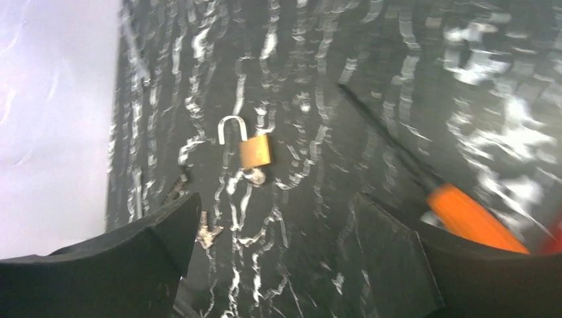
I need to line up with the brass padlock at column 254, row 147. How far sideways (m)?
0.018 metres left
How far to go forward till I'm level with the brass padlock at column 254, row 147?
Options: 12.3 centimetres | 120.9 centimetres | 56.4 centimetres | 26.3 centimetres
12.3 centimetres
